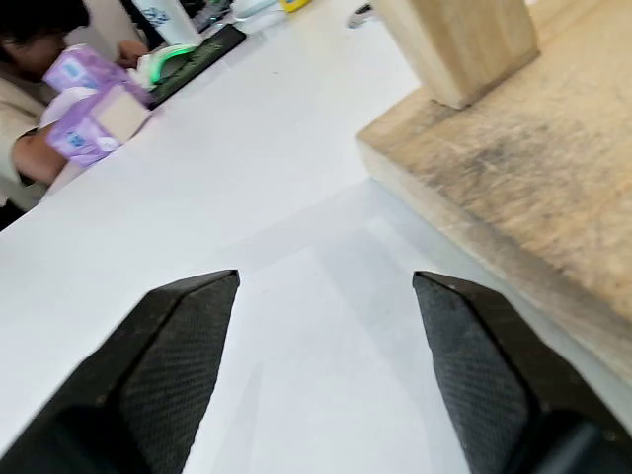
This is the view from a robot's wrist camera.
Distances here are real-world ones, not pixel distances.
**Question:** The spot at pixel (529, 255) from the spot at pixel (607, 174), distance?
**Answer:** About 3.3 cm.

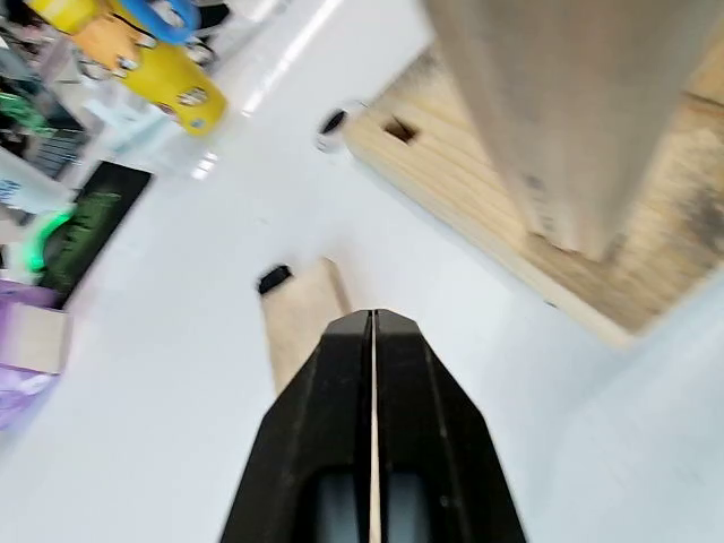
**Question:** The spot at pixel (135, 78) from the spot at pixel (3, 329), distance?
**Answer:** About 31.8 cm.

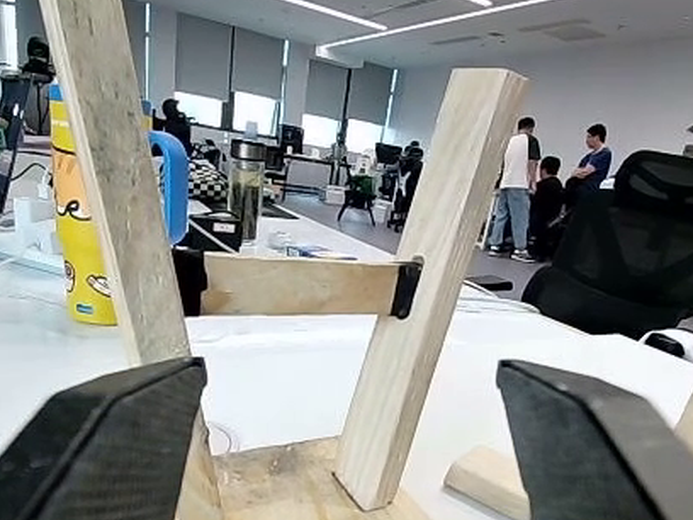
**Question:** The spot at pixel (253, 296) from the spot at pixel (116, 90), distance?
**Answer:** About 8.5 cm.

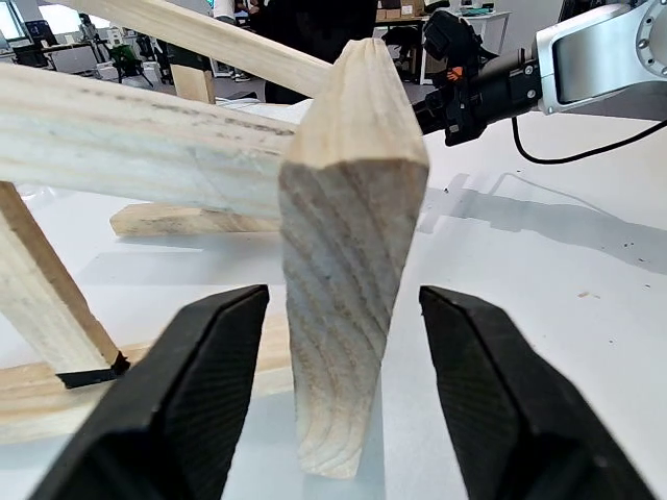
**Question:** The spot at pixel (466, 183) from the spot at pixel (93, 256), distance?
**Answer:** About 38.7 cm.

